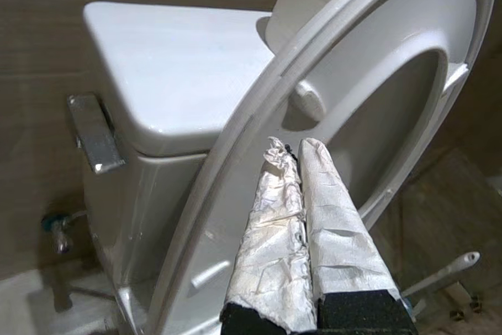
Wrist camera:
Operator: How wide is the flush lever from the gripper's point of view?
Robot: 27 millimetres
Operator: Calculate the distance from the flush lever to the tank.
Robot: 82 millimetres
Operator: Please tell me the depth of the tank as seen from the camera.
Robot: 299 millimetres
